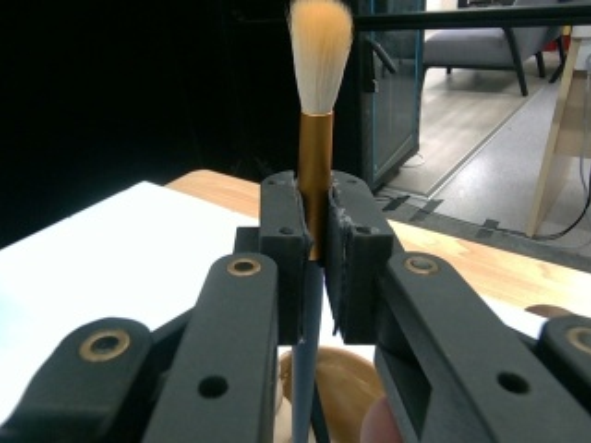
<question>Distance, pixel (x=102, y=203) to pixel (x=54, y=137)?
a: 45.7 cm b: 65.6 cm</question>
<answer>b</answer>
<question>Based on this photo, what's the distance between pixel (x=446, y=222) and pixel (x=4, y=67)?
a: 55.6 cm b: 33.5 cm c: 92.4 cm d: 153.6 cm</question>
<answer>d</answer>
<question>Is the distance from the camera to pixel (x=54, y=137) smaller than the distance from the camera to pixel (x=102, y=203)?
a: Yes b: No</question>
<answer>b</answer>
<question>What's the camera depth reading for pixel (x=4, y=67)?
a: 195.6 cm b: 94.2 cm c: 406.2 cm d: 843.5 cm</question>
<answer>b</answer>
<question>Along the viewing direction, how far away is pixel (x=196, y=235)?
a: 71.7 cm b: 46.6 cm</question>
<answer>b</answer>
<question>What is the Euclidean distance between pixel (x=261, y=155) and pixel (x=228, y=285)?
a: 163.5 cm b: 104.2 cm</question>
<answer>a</answer>
